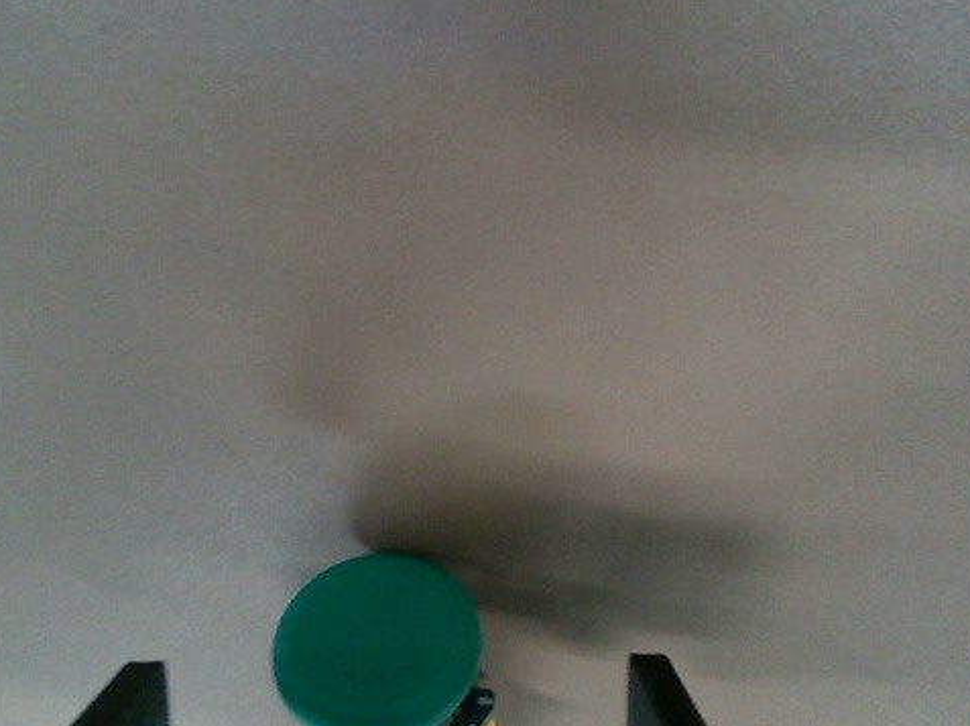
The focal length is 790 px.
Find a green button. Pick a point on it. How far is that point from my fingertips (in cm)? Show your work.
Where the fingertips would meet: at (402, 677), depth ≈ 16.4 cm
Green button: at (379, 639), depth ≈ 14.3 cm
Forward = object depth - fingertip depth = 14.3 - 16.4 = -2.1 cm
Right of the fingertips ≈ -0.3 cm
Down from the fingertips ≈ -1.5 cm
Straight-line distance = √(forward² + right² + down²) = √((-2.1)² + (-0.3)² + (-1.5)²) = 2.6 cm
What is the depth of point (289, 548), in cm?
16.5
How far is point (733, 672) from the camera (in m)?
0.161
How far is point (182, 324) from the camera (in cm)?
13.5
